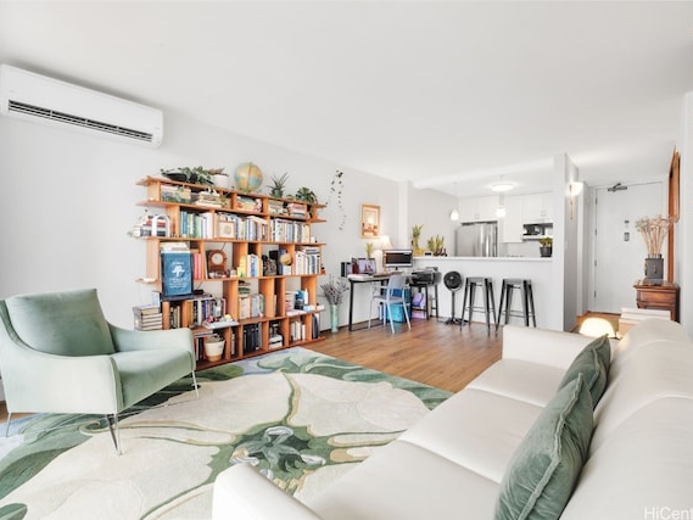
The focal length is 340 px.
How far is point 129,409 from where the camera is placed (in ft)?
7.93

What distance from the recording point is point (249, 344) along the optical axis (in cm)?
371

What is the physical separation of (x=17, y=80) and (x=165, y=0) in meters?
1.45

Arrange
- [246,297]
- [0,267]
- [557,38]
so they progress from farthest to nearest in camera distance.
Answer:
[246,297]
[0,267]
[557,38]

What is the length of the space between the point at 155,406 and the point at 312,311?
80.0 inches

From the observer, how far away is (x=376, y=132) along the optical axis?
376 cm

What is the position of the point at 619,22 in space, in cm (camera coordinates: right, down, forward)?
(161, -140, 195)

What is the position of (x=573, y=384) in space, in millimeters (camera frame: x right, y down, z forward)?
(658, 360, 965)

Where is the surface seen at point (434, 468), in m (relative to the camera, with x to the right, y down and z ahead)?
(0.29, 0.67, 1.09)

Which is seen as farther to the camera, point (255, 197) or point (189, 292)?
point (255, 197)

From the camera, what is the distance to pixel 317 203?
4.36 metres

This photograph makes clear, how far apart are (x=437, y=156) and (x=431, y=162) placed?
309mm

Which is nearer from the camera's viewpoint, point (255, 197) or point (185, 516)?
point (185, 516)

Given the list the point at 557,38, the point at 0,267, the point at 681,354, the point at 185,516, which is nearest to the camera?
the point at 681,354

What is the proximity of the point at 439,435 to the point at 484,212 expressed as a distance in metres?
6.95

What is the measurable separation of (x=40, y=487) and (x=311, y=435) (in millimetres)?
1310

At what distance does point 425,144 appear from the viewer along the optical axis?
4160 millimetres

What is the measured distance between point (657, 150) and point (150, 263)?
6079 millimetres

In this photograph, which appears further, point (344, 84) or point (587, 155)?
point (587, 155)

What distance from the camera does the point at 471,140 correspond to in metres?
4.01

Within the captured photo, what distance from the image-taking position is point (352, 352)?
3.78 m

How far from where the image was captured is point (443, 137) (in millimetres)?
3893

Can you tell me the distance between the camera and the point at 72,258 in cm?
290
